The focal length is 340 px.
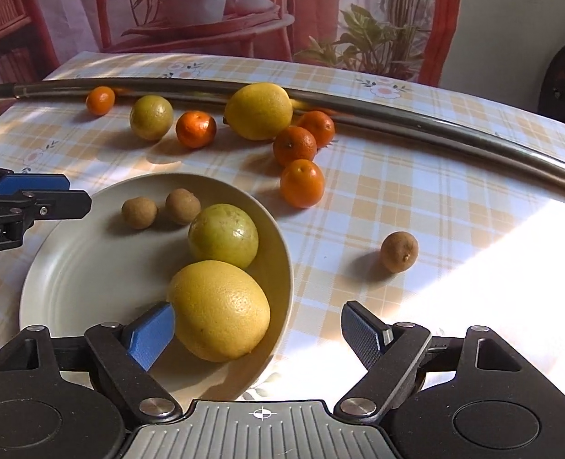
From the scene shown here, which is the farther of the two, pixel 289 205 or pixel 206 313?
pixel 289 205

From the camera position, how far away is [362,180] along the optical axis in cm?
29.7

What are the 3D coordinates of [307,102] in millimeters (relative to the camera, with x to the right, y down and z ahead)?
(27, -129, 332)

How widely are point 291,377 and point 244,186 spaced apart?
16.6 centimetres

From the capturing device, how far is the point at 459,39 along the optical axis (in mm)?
1046

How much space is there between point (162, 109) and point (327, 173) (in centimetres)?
17.5

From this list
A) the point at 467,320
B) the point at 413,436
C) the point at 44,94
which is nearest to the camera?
the point at 413,436

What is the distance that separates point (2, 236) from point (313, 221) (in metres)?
0.216

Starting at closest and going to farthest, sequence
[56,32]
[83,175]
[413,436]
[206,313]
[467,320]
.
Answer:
1. [413,436]
2. [206,313]
3. [467,320]
4. [83,175]
5. [56,32]

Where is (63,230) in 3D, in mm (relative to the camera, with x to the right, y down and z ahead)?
(-177, 1, 236)

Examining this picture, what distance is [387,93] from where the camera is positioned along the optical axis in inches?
15.52

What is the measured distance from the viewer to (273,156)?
0.317 m

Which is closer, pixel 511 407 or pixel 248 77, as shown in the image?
pixel 511 407

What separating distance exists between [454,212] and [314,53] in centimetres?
65.2

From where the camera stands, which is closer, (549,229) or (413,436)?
(413,436)

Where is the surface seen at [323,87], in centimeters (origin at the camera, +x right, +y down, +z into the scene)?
(5.3, -17.6, 39.9)

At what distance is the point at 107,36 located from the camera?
1.878ft

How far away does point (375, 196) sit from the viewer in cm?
28.6

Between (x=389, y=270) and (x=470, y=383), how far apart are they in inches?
6.93

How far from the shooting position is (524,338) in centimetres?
20.1

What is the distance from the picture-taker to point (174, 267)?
24.1cm

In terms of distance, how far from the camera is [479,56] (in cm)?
106.5

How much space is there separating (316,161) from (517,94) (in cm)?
133.5
